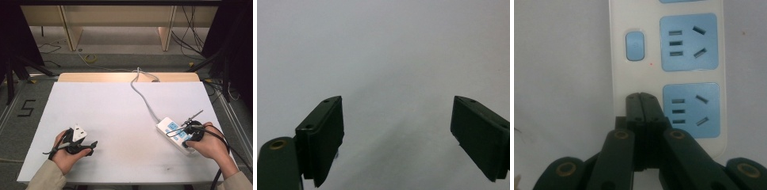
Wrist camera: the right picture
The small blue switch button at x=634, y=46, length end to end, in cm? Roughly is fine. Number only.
2
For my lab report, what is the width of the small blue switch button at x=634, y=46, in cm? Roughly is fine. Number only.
1
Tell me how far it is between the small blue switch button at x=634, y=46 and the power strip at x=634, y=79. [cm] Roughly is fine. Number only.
2
